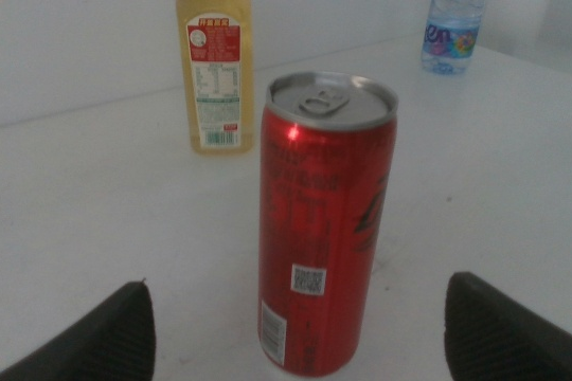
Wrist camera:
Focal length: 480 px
- Quick one: depth of the can?
Options: 39.1 centimeters | 19.7 centimeters | 77.5 centimeters | 9.9 centimeters
- 19.7 centimeters
- left or right of the gripper, the can?
Options: right | left
- right
